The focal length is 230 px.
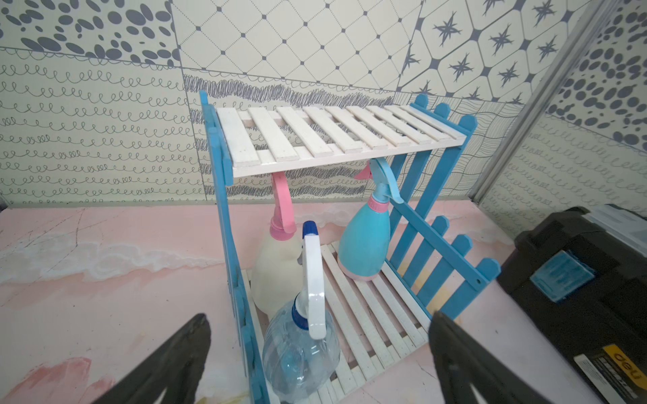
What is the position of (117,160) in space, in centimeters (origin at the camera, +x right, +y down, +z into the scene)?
(-40.6, -6.9, 45.7)

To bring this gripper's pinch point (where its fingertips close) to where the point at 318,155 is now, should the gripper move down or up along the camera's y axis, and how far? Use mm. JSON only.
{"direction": "up", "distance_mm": 83}

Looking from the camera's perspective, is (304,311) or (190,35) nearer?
(304,311)

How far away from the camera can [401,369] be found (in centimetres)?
32.7

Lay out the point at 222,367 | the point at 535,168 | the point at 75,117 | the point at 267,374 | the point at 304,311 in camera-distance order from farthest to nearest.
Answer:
the point at 535,168 → the point at 75,117 → the point at 222,367 → the point at 267,374 → the point at 304,311

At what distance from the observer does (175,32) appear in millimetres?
359

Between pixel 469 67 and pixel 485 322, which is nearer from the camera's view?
pixel 485 322

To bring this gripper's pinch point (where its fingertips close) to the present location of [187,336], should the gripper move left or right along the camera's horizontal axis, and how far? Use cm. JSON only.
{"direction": "left", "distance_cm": 4.7}

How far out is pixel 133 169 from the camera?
1.556ft

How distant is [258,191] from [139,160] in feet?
0.810

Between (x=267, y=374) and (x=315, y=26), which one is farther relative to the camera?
(x=315, y=26)

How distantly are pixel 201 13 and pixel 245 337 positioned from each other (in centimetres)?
42.7

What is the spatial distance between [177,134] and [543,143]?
33.95 inches

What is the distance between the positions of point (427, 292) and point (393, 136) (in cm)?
26.8

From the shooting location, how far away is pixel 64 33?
33.5cm

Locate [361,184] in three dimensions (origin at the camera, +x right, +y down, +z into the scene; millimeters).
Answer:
(117, -30, 624)

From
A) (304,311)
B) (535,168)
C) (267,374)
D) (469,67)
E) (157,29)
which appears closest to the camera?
(304,311)

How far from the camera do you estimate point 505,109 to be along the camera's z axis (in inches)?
22.81

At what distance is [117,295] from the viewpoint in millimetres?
347

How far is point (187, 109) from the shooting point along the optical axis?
427mm

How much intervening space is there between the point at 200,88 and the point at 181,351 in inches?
17.35

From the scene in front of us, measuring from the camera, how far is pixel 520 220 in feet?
2.070

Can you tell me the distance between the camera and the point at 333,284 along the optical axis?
0.399 meters

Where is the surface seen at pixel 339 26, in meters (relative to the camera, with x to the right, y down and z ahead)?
(0.035, -0.279, 0.396)

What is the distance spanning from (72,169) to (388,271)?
0.649 m

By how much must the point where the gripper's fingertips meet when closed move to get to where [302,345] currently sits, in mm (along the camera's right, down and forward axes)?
(-16, 84, 123)

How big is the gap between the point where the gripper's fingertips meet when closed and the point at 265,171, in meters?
0.112
